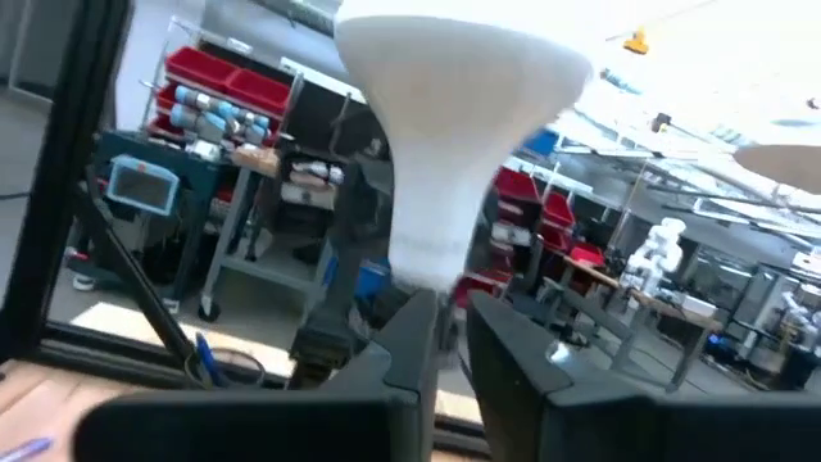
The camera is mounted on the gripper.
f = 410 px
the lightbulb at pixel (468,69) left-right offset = Right by 0.7 cm.
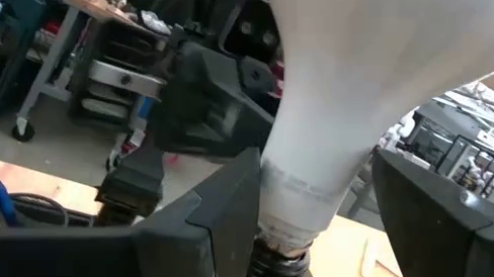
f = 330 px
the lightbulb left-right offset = Right by 2.0 cm.
